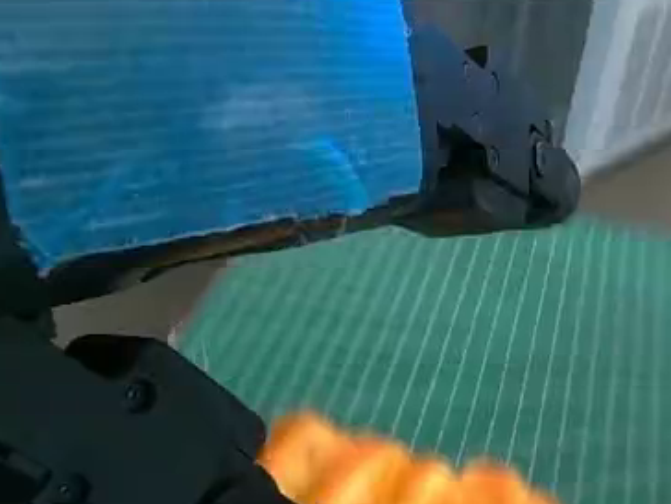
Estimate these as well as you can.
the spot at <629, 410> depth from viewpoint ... 293 millimetres
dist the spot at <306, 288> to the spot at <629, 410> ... 160 millimetres
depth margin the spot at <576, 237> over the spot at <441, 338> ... 58 millimetres
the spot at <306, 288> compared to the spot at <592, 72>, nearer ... the spot at <306, 288>
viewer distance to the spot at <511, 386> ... 306 millimetres
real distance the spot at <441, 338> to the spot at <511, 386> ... 40 millimetres
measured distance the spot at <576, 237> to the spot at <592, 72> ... 1121 millimetres
